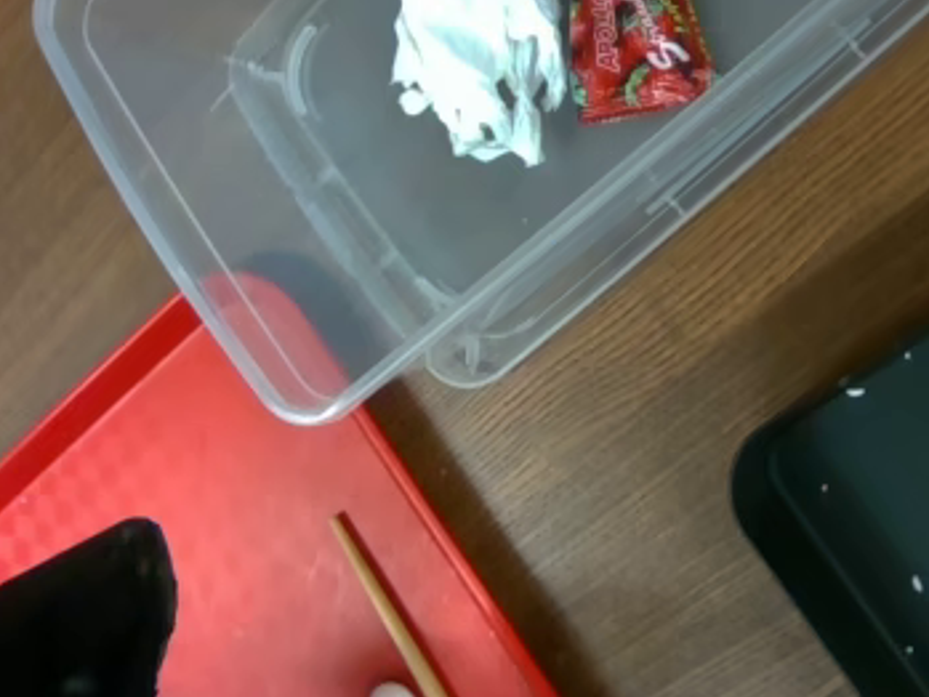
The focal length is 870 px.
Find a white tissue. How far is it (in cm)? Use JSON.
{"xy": [477, 11], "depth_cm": 31.7}
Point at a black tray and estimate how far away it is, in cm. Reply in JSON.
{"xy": [855, 488], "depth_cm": 30.6}
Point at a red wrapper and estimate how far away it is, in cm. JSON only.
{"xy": [637, 41], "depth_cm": 30.2}
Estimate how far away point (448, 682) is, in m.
0.351
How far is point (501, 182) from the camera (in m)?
0.345
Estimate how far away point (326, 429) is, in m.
0.369
